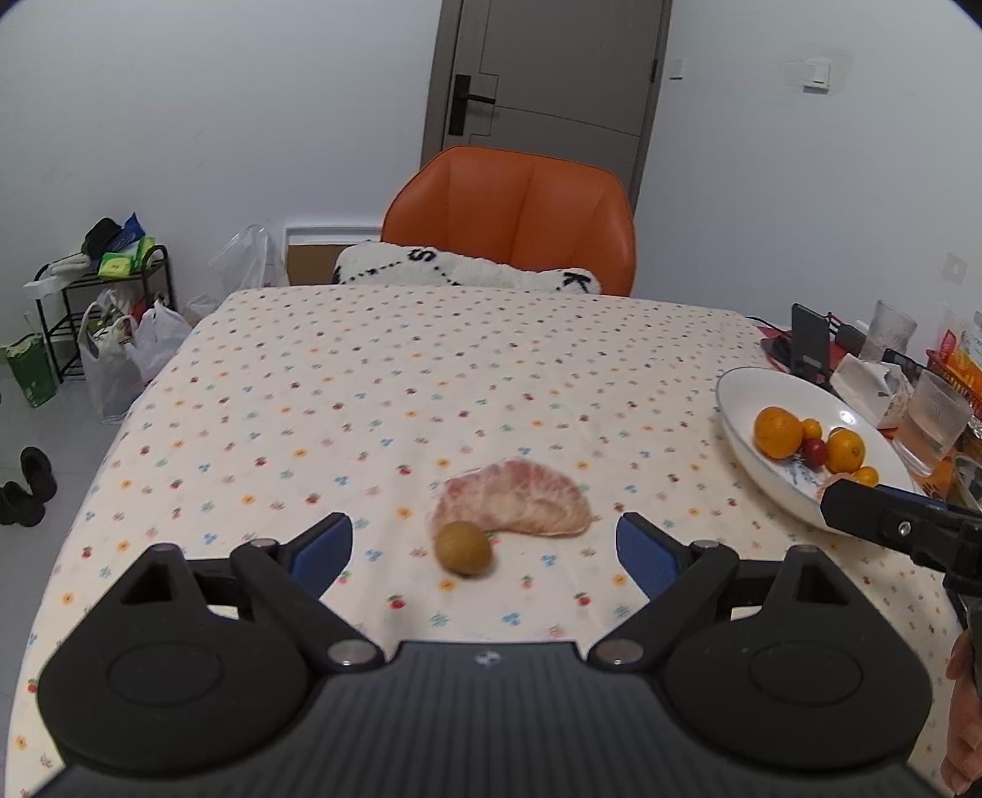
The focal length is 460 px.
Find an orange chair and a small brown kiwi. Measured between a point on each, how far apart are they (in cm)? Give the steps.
Orange chair: pixel (513, 215), depth ≈ 83.1 cm
Small brown kiwi: pixel (464, 547), depth ≈ 20.3 cm
Difference across the image ≈ 44.5 cm
Depth difference = 83.1 - 20.3 = 62.8 cm
Distance = √(difference across the image² + depth difference²) = √(44.5² + 62.8²) = 77.0 cm
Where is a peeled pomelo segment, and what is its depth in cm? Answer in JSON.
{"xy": [514, 507], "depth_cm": 23.9}
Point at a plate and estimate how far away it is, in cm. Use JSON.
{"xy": [737, 402], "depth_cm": 34.4}
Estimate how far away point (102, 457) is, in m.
1.114
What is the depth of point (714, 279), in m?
1.300
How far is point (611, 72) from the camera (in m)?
1.361
